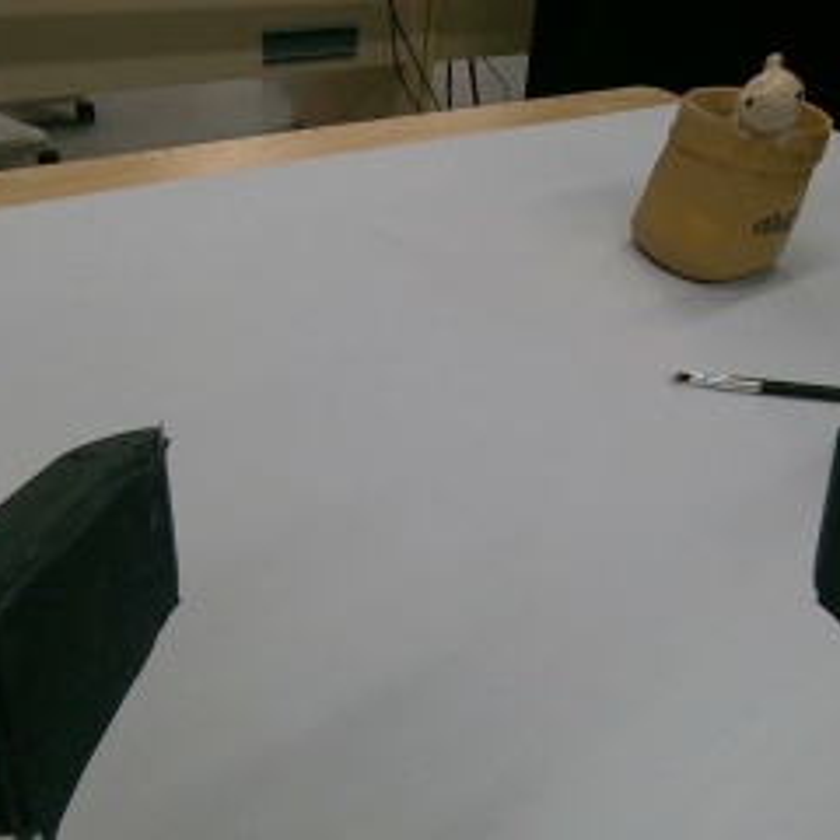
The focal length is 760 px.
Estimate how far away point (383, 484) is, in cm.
25.8
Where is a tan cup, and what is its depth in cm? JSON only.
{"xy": [729, 183], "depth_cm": 35.8}
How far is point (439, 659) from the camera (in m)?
0.21
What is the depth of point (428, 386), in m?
0.30
